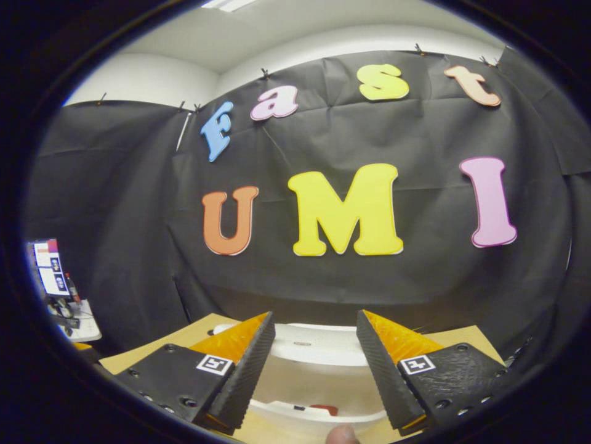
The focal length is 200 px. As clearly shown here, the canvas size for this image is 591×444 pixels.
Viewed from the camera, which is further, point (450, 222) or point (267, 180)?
point (267, 180)

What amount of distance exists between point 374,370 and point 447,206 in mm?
547

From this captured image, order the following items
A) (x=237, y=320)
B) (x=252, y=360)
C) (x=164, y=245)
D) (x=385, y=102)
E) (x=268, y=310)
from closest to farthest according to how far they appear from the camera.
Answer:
(x=252, y=360), (x=385, y=102), (x=268, y=310), (x=237, y=320), (x=164, y=245)

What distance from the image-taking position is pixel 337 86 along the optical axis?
59.8 centimetres

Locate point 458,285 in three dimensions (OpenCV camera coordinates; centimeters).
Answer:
(47.8, 21.1, 40.1)

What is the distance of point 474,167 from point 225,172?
93.9cm

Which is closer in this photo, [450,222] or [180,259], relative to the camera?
[450,222]

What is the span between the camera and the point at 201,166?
34.86 inches

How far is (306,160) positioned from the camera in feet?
2.11

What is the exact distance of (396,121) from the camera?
50.7cm

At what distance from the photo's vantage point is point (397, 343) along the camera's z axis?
0.08m

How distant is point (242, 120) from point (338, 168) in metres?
0.57

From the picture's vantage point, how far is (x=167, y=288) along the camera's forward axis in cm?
87.2

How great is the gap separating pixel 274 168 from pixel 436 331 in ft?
2.93

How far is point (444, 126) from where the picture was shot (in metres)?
0.42

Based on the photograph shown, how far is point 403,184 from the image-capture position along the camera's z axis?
1.642 ft

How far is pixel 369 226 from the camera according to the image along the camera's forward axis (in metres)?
0.55

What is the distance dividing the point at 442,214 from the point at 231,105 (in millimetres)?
1096

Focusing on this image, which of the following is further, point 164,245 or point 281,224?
point 164,245

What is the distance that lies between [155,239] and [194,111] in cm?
95.2

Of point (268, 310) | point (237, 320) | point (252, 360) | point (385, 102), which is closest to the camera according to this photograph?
point (252, 360)

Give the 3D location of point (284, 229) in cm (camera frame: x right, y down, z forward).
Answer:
(-4.0, 3.0, 67.7)

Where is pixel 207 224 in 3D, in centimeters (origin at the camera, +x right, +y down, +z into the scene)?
(-39.9, 0.8, 82.8)
